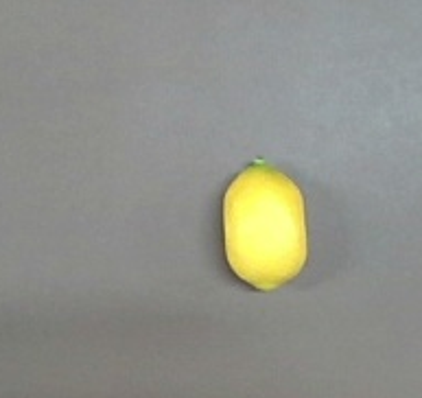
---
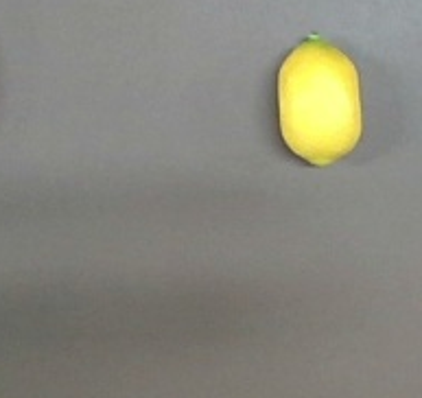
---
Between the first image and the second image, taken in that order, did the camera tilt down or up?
down
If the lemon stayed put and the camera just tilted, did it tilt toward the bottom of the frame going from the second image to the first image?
no
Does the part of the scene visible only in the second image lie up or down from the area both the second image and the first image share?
down
